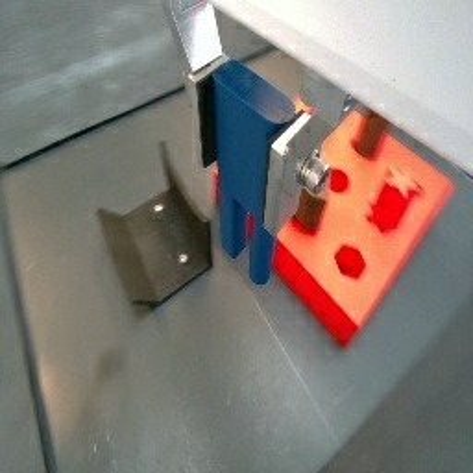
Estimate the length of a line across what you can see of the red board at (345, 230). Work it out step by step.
Actual size: about 23.4 cm
Edge pixels: (302, 298), (402, 145)
Size in the image = sqrt((402 - 302)^2 + (298 - 145)^2) = 183 px
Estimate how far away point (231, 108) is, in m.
0.12
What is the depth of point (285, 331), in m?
0.34
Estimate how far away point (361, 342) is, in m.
0.34
